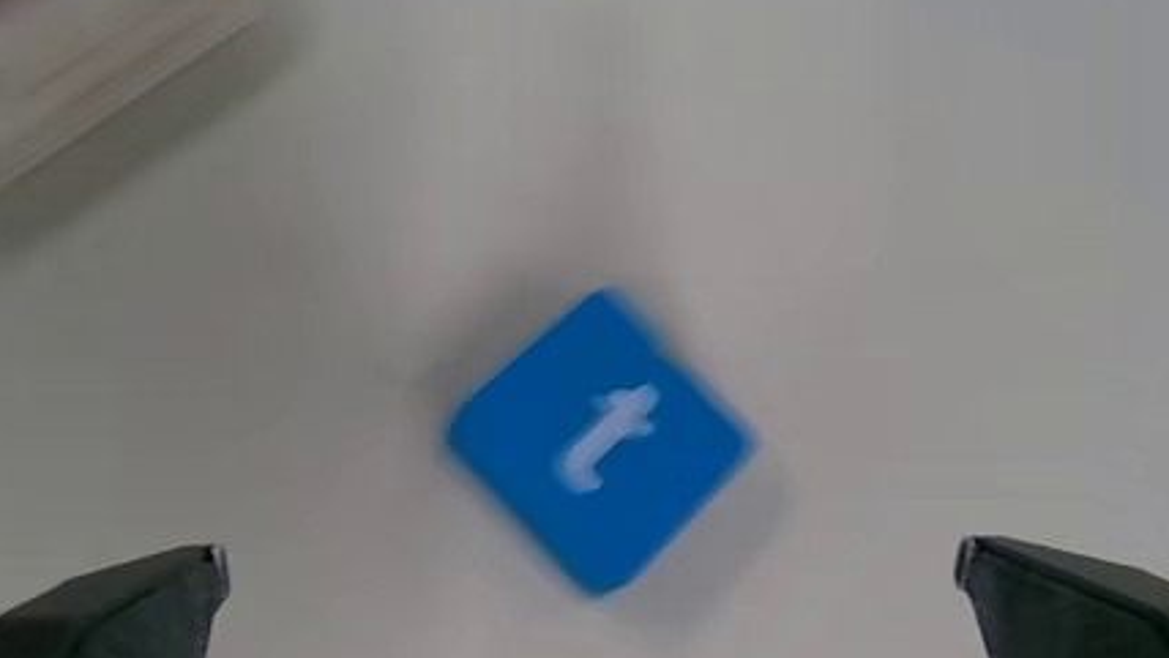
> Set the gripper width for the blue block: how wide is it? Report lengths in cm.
3.5 centimeters
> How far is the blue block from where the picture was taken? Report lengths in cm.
16.5 centimeters
